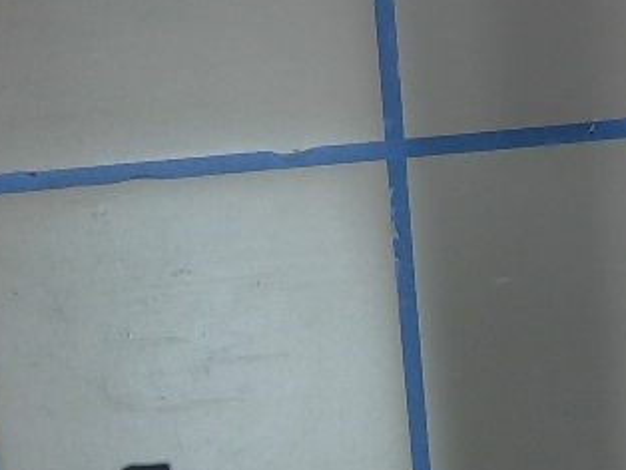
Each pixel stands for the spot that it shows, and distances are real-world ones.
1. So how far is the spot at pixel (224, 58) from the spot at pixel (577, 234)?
That's roughly 20.4 centimeters.
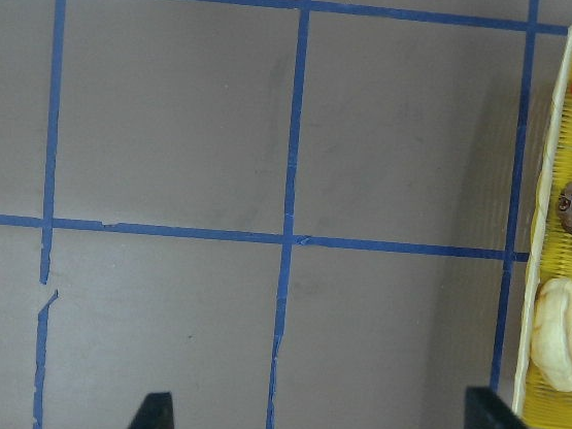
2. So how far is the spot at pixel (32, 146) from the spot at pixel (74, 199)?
That's roughly 6.7 centimeters.
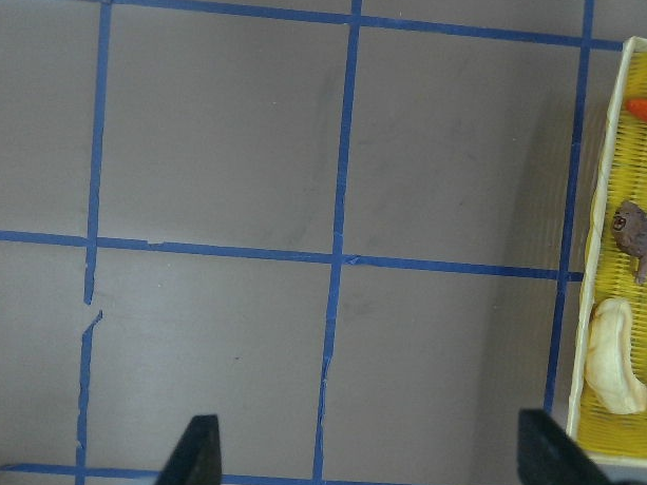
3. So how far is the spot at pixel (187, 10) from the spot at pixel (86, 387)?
That's roughly 38.9 centimeters.
